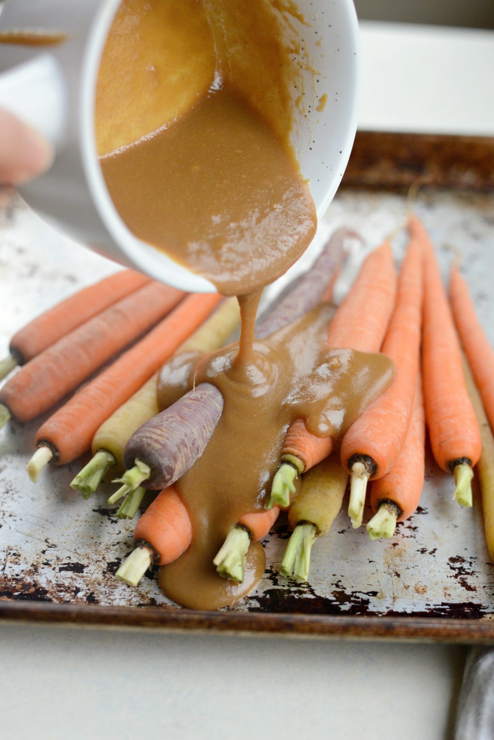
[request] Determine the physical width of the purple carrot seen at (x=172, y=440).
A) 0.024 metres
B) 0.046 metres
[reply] A
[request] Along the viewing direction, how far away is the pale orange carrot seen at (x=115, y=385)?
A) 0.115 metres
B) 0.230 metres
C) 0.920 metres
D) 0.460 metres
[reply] D
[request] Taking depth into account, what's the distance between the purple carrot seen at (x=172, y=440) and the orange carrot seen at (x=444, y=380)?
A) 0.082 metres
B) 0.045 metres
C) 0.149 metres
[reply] C
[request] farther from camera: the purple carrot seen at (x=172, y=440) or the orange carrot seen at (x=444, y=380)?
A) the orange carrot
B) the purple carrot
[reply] A
